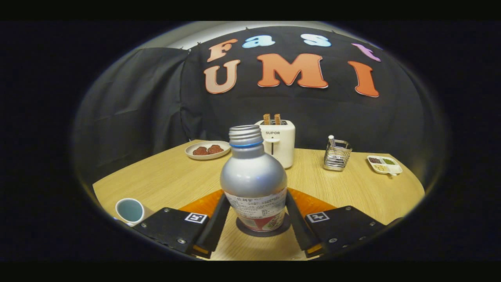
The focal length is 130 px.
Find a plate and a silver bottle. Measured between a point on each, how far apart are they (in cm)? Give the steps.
Plate: pixel (207, 150), depth ≈ 56.9 cm
Silver bottle: pixel (254, 178), depth ≈ 9.6 cm
Gap across the image ≈ 21.6 cm
Depth gap = 56.9 - 9.6 = 47.3 cm
Total distance = √(gap across the image² + depth gap²) = √(21.6² + 47.3²) = 52.0 cm
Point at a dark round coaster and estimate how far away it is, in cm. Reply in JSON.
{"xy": [264, 234], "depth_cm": 17.1}
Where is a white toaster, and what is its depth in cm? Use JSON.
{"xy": [279, 143], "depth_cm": 40.4}
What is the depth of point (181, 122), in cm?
86.2
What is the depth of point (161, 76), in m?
0.63
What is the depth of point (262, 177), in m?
0.10
